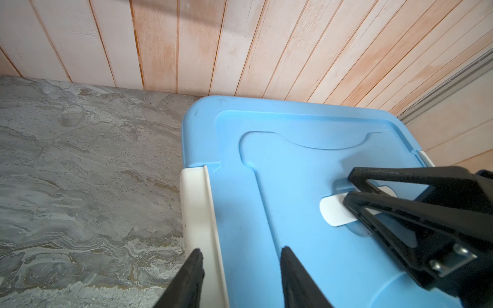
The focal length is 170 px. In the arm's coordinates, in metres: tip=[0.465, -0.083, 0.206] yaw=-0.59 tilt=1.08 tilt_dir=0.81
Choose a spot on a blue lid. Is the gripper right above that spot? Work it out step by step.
Blue lid: pixel (280, 152)
Spot straight below the gripper: (230, 262)
Gap right in the picture: about 0.045 m
Gap up in the picture: about 0.086 m
Picture right, in the arm's axes = (cos(yaw), sin(yaw)) = (cos(-0.59), sin(-0.59)) = (0.831, -0.556)
Picture up, in the arm's axes = (-sin(yaw), cos(yaw)) = (0.556, 0.831)
Move = gap right * picture right + gap up * picture up = 0.045 * (0.831, -0.556) + 0.086 * (0.556, 0.831) = (0.085, 0.046) m
Goal = tip + move = (0.465, -0.083) + (0.085, 0.046) = (0.550, -0.037) m
Length of the move = sqrt(0.085^2 + 0.046^2) = 0.097 m
Lined up (within 0.02 m)? 0.097 >= 0.02, so no
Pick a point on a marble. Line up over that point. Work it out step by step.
Marble: pixel (91, 231)
Spot straight below the gripper: (230, 262)
Gap right in the picture: about -0.151 m
Gap up in the picture: about 0.046 m
Picture right, in the arm's axes = (cos(yaw), sin(yaw)) = (cos(-0.59), sin(-0.59)) = (0.831, -0.556)
Picture up, in the arm's axes = (-sin(yaw), cos(yaw)) = (0.556, 0.831)
Move = gap right * picture right + gap up * picture up = -0.151 * (0.831, -0.556) + 0.046 * (0.556, 0.831) = (-0.100, 0.122) m
Goal = tip + move = (0.465, -0.083) + (-0.100, 0.122) = (0.365, 0.039) m
Length of the move = sqrt((-0.100)^2 + 0.122^2) = 0.158 m
Lined up to begin with (within 0.02 m)? 0.158 >= 0.02, so no
